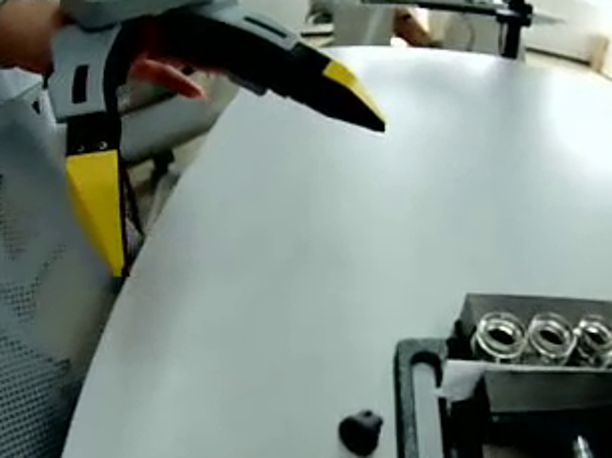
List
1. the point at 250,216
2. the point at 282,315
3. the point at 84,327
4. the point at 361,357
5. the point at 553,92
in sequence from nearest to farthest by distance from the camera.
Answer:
the point at 361,357 < the point at 282,315 < the point at 84,327 < the point at 250,216 < the point at 553,92

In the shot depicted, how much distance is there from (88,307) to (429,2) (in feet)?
2.666

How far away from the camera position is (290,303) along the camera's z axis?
23.9 centimetres

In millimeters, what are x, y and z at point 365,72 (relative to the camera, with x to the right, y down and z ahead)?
(79, -236, 595)

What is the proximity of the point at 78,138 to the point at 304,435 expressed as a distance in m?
0.161

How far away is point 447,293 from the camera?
23.4 cm

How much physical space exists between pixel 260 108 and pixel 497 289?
0.362 metres

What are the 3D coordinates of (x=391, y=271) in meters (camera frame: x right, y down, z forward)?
(0.052, 0.025, 0.252)

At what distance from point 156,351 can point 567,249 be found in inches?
10.90

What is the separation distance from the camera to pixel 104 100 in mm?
161

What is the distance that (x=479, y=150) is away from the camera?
0.380 metres

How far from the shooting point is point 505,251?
0.261 metres

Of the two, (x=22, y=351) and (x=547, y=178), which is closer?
(x=22, y=351)

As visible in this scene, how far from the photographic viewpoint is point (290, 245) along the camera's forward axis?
0.281m

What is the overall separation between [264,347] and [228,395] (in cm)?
3.3

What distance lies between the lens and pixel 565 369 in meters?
0.136

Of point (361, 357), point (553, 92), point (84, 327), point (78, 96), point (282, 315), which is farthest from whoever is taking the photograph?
point (553, 92)

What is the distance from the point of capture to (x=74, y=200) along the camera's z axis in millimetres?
142

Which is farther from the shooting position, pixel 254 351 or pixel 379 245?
pixel 379 245

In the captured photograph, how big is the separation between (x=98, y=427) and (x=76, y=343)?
0.264ft

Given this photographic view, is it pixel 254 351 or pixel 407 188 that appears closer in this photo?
pixel 254 351

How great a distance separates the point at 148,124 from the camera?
164.1cm

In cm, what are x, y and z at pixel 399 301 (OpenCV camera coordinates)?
(5.3, 4.0, 23.2)
